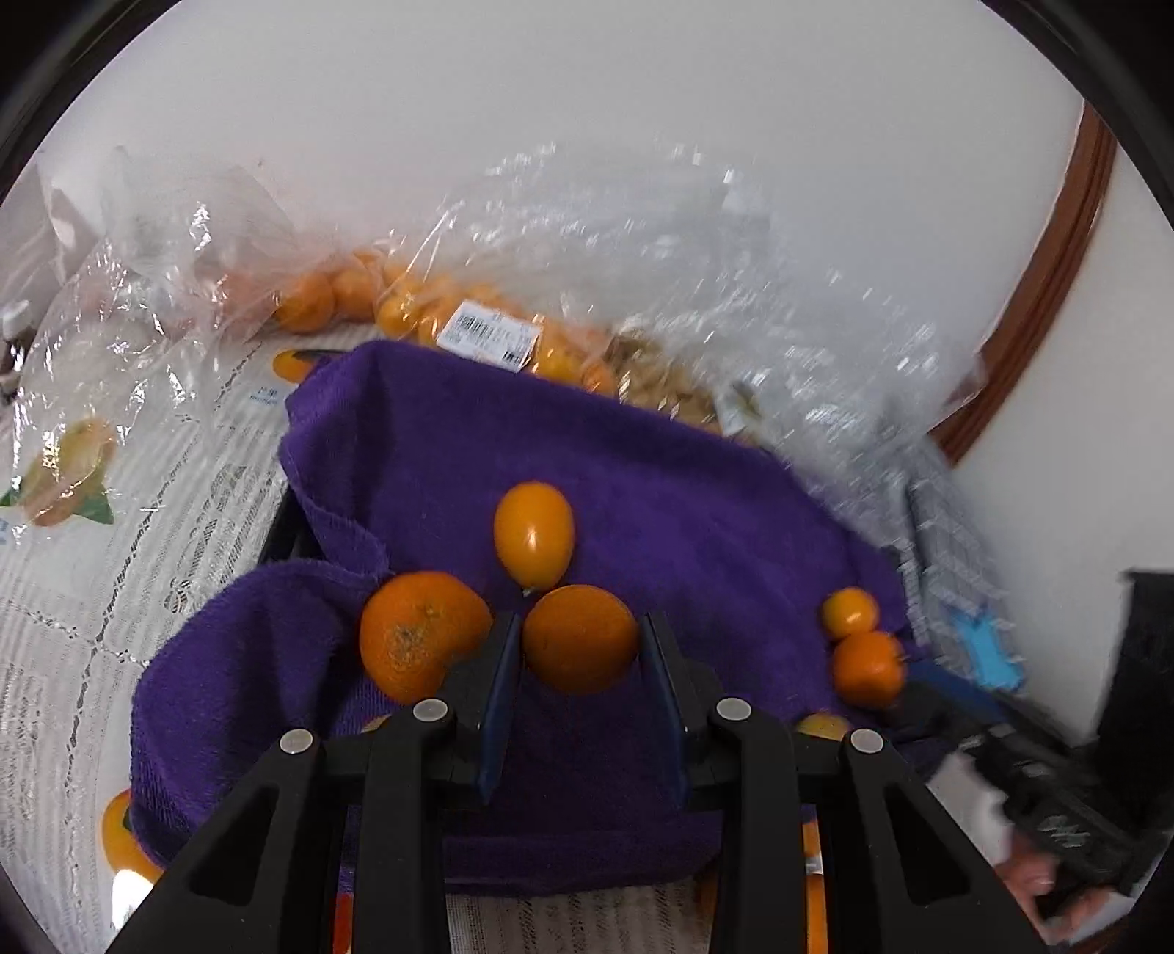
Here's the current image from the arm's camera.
1. Is the glossy kumquat more than 0.02 m in width? Write 1 for yes and 0 for no.
1
2. Estimate the camera's range to the purple terry towel. (Unit: m) Answer in a sentence.
The scene depth at the purple terry towel is 0.249 m.
3. Depth estimate for the glossy kumquat, please. (Unit: m) Answer in a sentence.
The scene depth at the glossy kumquat is 0.163 m.
4. What is the true 3D distance from the glossy kumquat located at (534,535) to the purple terry towel located at (661,500) (m)? Answer in a sentence.
The distance from the glossy kumquat to the purple terry towel is 0.107 m.
